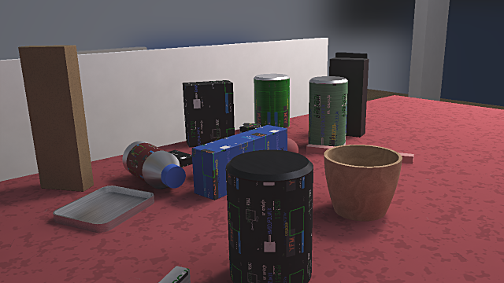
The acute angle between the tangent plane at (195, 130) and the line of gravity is 0°.
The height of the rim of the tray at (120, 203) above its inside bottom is 0.9 cm.
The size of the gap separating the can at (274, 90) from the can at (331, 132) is 10.3 cm.
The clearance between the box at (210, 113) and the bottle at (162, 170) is 12.6 cm.
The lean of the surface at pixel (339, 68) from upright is 0°.
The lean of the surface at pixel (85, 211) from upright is 90°.
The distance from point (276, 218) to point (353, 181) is 16.4 cm.
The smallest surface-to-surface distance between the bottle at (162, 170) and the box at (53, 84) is 4.5 cm.
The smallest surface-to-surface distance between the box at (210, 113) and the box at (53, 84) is 21.3 cm.
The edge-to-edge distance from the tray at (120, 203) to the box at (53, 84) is 3.2 cm.
